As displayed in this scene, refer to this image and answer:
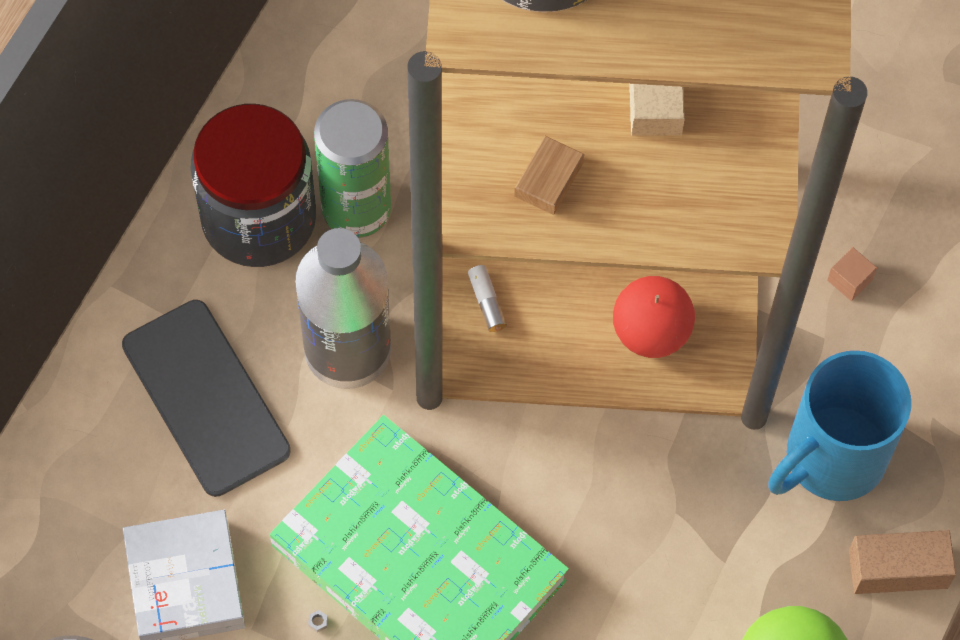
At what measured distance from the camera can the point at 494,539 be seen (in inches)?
76.74

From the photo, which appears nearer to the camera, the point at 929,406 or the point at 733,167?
the point at 733,167

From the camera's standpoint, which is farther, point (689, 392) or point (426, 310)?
point (689, 392)

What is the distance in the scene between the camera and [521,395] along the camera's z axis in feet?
6.617

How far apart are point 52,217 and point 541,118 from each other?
48.3 cm

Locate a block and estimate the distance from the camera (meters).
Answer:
[852,273], 2.038 meters

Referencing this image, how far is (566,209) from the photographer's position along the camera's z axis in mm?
1792

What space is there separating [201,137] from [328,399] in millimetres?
216

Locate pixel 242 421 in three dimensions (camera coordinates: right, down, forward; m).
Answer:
(-0.174, 0.075, 2.004)

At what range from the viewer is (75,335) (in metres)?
2.038

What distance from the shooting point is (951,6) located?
2.155 metres

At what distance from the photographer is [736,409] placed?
201.4cm

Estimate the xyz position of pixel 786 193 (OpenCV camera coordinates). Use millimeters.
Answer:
(202, -83, 1799)

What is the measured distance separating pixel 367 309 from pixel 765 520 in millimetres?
335

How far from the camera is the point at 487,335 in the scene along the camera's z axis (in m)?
2.035

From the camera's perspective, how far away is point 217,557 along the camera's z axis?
194.3cm

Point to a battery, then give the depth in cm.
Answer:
(487, 298), 203.1 cm

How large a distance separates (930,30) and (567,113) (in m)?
0.450
